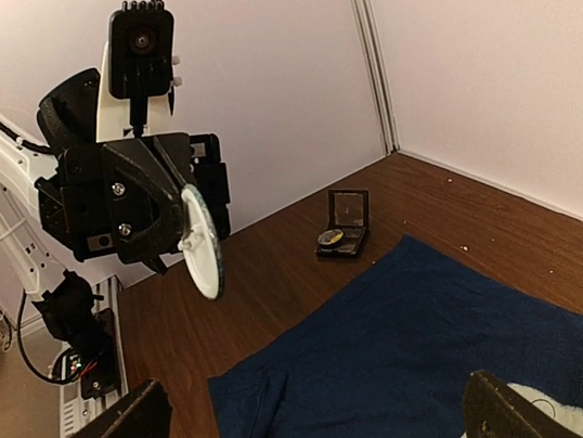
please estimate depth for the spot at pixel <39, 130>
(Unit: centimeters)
54.6
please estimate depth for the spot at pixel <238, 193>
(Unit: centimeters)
77.7
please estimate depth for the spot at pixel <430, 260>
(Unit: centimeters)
50.9
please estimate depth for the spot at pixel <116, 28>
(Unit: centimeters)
16.1
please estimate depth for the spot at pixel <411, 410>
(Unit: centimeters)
33.1
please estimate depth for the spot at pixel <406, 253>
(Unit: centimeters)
54.0
